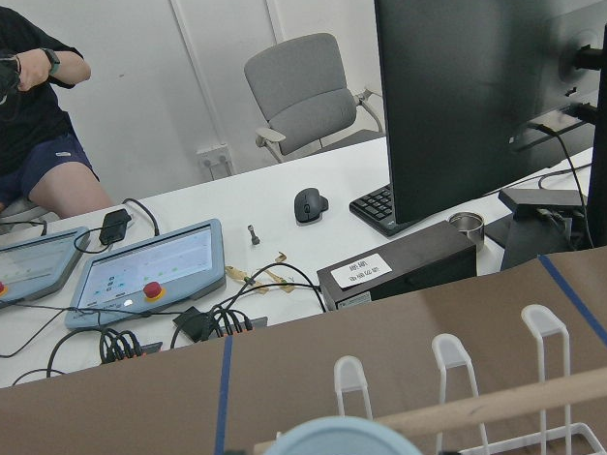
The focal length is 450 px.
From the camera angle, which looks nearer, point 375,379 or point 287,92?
point 375,379

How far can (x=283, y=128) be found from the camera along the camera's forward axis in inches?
74.94

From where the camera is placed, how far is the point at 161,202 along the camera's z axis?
1164mm

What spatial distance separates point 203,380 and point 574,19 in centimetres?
61.8

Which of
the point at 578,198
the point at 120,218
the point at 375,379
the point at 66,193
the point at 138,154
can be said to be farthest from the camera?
the point at 138,154

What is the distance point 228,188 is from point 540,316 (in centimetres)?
92.7

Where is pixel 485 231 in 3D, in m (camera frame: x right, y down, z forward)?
(0.312, 0.007, 0.768)

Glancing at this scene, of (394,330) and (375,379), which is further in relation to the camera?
(394,330)

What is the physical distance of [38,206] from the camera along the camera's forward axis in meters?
1.472

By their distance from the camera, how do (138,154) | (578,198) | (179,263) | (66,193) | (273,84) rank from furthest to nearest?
(138,154)
(273,84)
(66,193)
(179,263)
(578,198)

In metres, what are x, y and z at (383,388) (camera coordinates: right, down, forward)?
(0.082, 0.164, 0.456)

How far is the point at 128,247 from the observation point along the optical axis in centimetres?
95.4

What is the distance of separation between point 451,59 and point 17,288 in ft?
3.056

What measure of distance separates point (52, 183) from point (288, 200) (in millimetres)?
829

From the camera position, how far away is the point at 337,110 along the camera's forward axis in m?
1.979

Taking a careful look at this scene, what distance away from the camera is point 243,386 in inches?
19.62

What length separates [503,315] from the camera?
0.497 meters

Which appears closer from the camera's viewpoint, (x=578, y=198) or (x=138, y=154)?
(x=578, y=198)

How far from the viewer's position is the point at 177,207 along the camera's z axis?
44.12 inches

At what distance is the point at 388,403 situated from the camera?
1.450ft

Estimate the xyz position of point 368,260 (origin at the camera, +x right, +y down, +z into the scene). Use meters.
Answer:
(0.099, 0.051, 0.682)

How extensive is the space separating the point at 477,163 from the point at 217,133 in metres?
1.988

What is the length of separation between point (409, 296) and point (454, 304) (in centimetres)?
5.3
